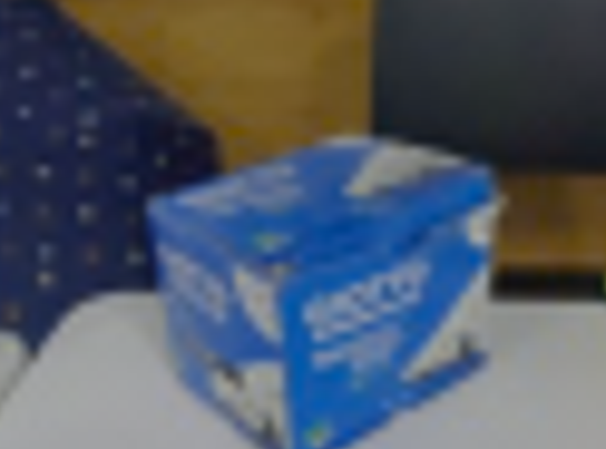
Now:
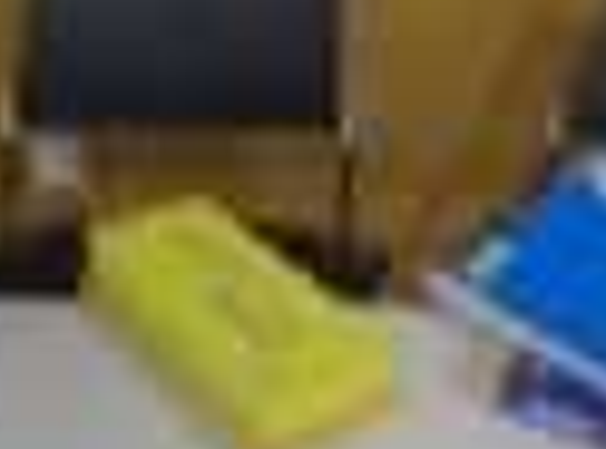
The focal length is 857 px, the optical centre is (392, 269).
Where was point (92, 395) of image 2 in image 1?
out of view
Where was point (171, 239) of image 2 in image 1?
out of view
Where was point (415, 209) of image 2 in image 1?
out of view
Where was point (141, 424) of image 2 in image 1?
out of view
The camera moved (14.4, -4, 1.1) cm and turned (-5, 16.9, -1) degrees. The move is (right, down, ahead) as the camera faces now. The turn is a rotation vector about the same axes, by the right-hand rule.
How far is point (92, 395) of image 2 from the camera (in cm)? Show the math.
In image 1: out of view, so can't triangulate
Depth by eye ≈ 37.8 cm
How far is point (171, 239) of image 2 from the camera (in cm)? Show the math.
In image 1: out of view, so can't triangulate
Depth by eye ≈ 42.3 cm
